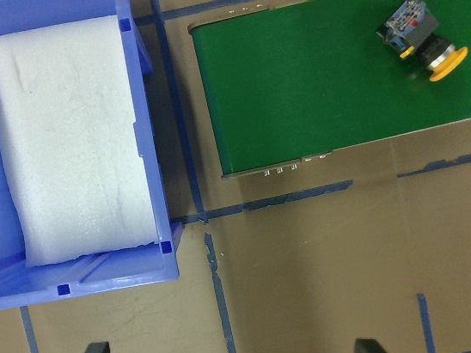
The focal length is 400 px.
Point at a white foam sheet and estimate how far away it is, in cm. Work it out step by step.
Location: (59, 92)
Edges: (47, 27), (90, 253)
Span in pixels = √((90 - 47)² + (253 - 27)²) = 230 px
True span ≈ 25.5 cm
Depth = focal length × true span / span in pixels = 400 × 25.5 / 230 = 44.3 cm
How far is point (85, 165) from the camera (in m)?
0.446
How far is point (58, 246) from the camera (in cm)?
45.2
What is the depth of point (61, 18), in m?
0.432
